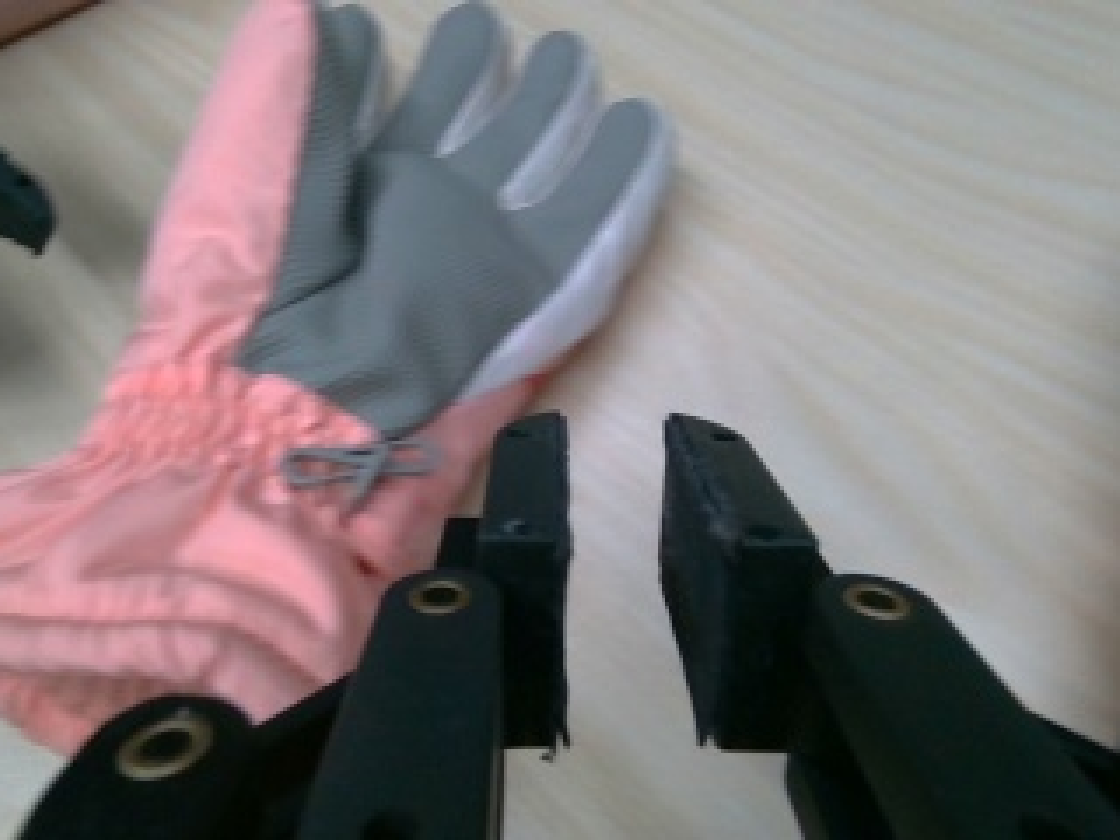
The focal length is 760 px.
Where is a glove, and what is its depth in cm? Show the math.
Position in the image: (393, 253)
Opposite edges: (146, 280), (455, 503)
Span in pixels = sqrt((455 - 146)**2 + (503 - 280)**2) = 381 px
Physical span ~ 8.0 cm
Depth = focal length * physical span / span in pixels = 760 * 8.0 / 381 = 16.0 cm
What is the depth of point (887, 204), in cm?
21.2
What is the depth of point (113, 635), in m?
0.100
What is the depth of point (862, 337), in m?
0.191
